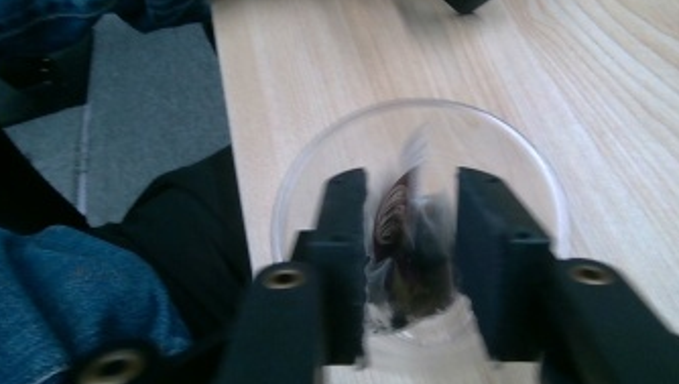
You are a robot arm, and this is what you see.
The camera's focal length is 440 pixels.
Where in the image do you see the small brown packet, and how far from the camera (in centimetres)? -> (x=407, y=254), 10.6 cm
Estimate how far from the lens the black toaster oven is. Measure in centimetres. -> I can't spot any black toaster oven.
